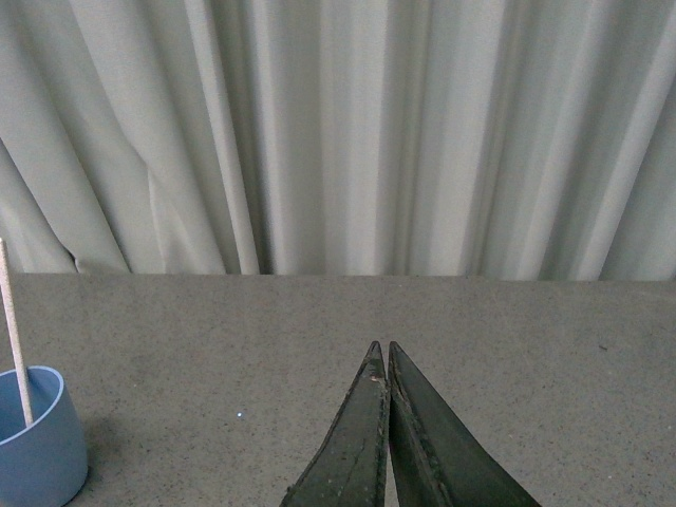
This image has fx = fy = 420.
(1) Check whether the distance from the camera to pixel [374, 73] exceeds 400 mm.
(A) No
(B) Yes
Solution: (B)
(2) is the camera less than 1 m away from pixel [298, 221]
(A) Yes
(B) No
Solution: (A)
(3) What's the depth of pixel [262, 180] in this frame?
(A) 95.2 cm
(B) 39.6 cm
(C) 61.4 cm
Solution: (C)
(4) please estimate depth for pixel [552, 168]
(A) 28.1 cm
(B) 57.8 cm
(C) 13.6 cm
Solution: (B)
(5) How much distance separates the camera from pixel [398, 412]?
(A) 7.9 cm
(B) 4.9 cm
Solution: (A)
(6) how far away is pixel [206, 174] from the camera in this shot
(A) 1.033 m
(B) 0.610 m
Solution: (B)
